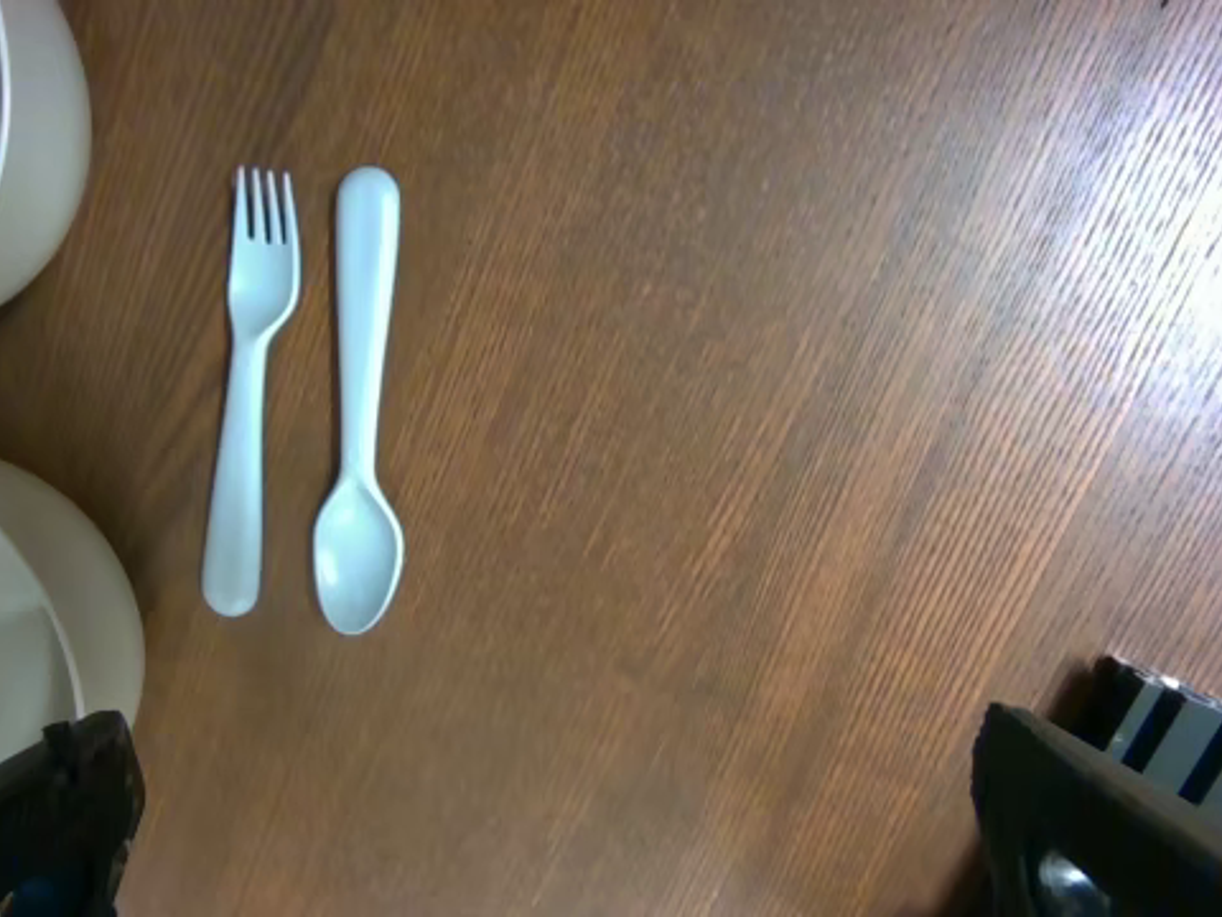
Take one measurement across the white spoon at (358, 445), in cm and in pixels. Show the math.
Actual size ≈ 16.2 cm
Edges: (358, 169), (358, 632)
Size in pixels = 632 - 169 = 463 px
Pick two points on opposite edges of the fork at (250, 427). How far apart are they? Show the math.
Actual size ≈ 15.9 cm
Edges: (235, 616), (272, 174)
Size in pixels = √((272 - 235)² + (616 - 174)²) = 444 px
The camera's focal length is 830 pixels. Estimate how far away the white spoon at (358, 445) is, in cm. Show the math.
Depth = focal length × actual size / size in pixels = 830 × 16.2 / 463 = 29.0 cm
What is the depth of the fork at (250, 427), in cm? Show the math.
Depth = focal length × actual size / size in pixels = 830 × 15.9 / 444 = 29.7 cm
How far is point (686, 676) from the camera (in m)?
0.296
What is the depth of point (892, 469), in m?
0.275
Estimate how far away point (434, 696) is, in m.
0.310
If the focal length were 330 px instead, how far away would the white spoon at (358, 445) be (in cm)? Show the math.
Depth = focal length × actual size / size in pixels = 330 × 16.2 / 463 = 11.5 cm
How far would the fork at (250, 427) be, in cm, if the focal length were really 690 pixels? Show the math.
Depth = focal length × actual size / size in pixels = 690 × 15.9 / 444 = 24.7 cm
